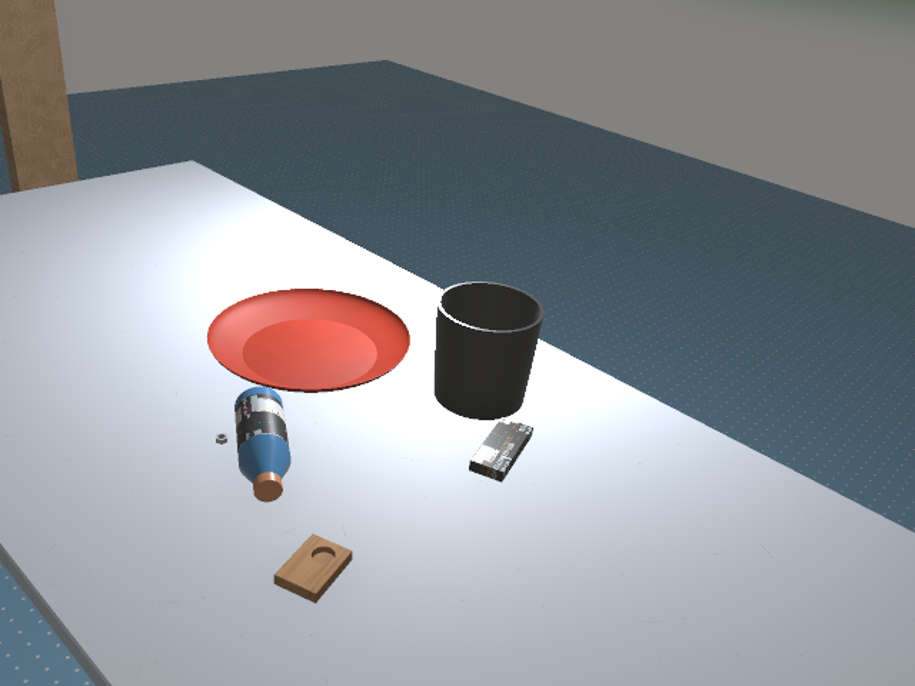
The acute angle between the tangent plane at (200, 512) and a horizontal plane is 0 deg.
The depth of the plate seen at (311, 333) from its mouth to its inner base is 2.9cm.
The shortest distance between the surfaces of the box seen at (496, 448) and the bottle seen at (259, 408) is 20.6cm.
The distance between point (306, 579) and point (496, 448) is 29.7cm.
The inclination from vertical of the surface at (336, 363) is 90 deg.
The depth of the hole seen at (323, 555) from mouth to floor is 0.8cm.
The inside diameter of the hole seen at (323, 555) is 2.4cm.
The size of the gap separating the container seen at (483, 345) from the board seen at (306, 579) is 28.7cm.
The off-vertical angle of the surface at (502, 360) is 3 deg.
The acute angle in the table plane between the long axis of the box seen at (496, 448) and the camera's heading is 21 deg.
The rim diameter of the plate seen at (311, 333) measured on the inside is 27.6cm.
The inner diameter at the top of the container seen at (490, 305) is 12.8cm.
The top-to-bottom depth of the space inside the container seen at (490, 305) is 12.9cm.
